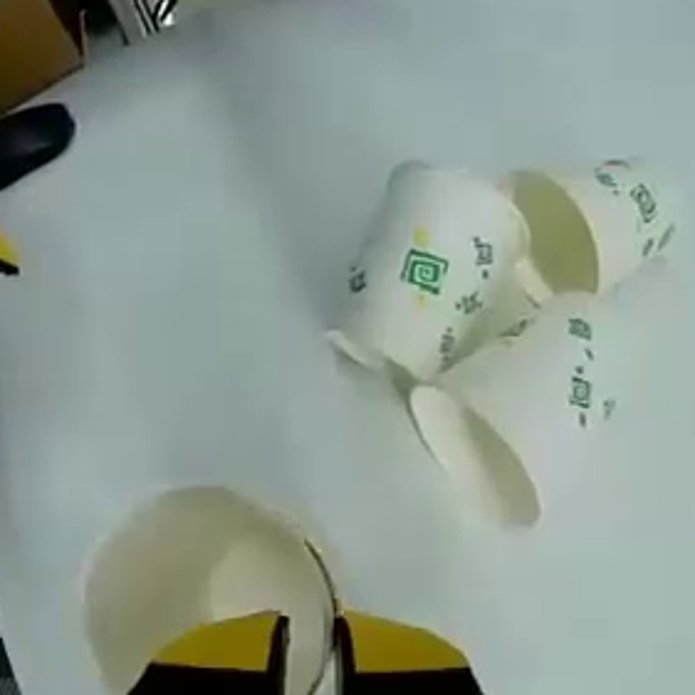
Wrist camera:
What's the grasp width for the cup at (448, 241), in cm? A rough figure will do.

6 cm

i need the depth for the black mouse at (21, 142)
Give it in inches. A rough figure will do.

13 in

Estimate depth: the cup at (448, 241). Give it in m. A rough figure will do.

0.20 m

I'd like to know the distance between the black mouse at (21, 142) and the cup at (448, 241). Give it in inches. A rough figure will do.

13 in

